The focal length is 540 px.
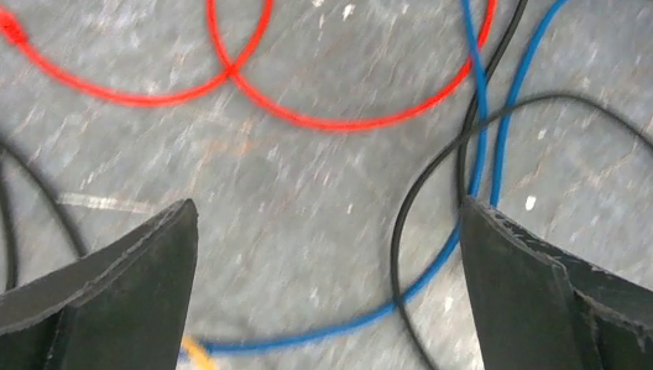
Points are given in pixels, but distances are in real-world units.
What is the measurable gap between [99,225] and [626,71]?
42.3 centimetres

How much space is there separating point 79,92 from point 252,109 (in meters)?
0.126

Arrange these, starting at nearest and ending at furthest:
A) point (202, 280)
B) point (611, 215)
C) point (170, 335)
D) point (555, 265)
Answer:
point (555, 265) → point (170, 335) → point (202, 280) → point (611, 215)

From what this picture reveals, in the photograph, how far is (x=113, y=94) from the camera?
0.389 m

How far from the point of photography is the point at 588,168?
409mm

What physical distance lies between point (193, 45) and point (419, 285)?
243 millimetres

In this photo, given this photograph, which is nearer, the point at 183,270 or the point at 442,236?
the point at 183,270

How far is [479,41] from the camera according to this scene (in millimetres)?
416

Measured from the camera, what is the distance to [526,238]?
0.370ft

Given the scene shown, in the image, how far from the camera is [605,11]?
0.432 m

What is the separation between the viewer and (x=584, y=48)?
1.395 feet

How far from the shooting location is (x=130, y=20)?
401mm

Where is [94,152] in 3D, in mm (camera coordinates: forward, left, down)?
(384, 165, -23)

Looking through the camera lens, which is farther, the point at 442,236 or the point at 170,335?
the point at 442,236

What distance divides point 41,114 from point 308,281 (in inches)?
8.90

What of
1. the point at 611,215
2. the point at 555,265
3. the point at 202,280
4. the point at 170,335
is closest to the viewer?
the point at 555,265

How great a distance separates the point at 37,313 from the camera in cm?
7.6

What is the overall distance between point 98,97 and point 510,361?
1.186 ft

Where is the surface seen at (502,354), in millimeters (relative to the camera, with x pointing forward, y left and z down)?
(113, -37, 35)

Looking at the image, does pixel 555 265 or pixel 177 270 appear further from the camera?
pixel 177 270

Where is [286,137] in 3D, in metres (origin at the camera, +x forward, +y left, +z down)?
(0.396, 0.029, -0.035)

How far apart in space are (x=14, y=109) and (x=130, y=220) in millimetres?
118

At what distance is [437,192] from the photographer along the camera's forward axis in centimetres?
39.7
